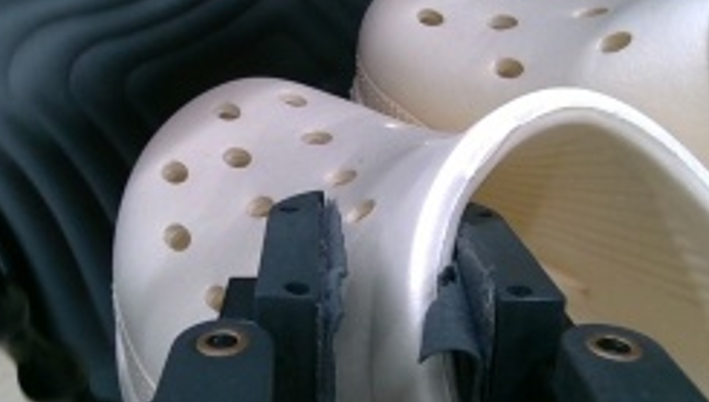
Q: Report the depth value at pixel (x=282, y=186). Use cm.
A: 13.2 cm.
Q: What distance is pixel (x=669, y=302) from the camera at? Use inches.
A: 4.1 in.
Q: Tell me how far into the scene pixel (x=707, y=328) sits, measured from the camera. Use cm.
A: 10.1 cm.
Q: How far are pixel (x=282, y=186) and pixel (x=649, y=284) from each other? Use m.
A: 0.071 m.
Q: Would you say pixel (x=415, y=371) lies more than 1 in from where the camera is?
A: Yes.
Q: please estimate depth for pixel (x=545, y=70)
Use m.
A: 0.152 m.
